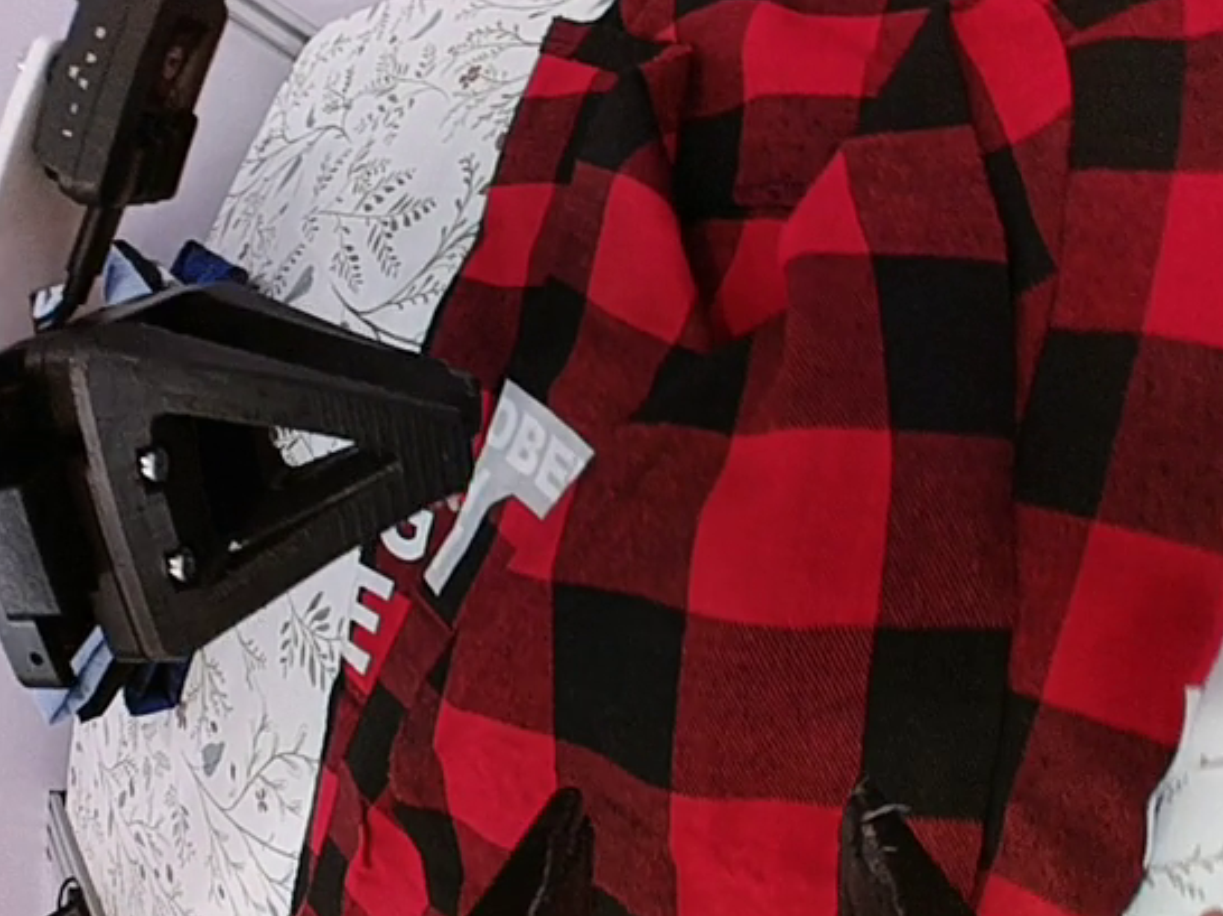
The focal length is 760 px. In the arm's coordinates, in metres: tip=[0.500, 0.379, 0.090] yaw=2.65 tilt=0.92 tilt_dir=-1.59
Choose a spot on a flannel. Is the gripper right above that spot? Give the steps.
Flannel: at (881, 245)
Where the gripper would land: (856, 771)
Error right in the picture ≈ 0.019 m
Error up in the picture ≈ 0.105 m
Picture right, in the arm's axes = (cos(yaw), sin(yaw)) = (cos(2.65), sin(2.65)) = (-0.882, 0.472)
Picture up, in the arm's axes = (-sin(yaw), cos(yaw)) = (-0.472, -0.882)
Move = error right × picture right + error up × picture up = 0.019 × (-0.882, 0.472) + 0.105 × (-0.472, -0.882) = (-0.066, -0.084) m
Goal = tip + move = (0.500, 0.379) + (-0.066, -0.084) = (0.434, 0.295) m
Length of the move = √((-0.066)² + (-0.084)²) = 0.107 m
Lined up (within 0.02 m)? 0.107 ≥ 0.02, so no
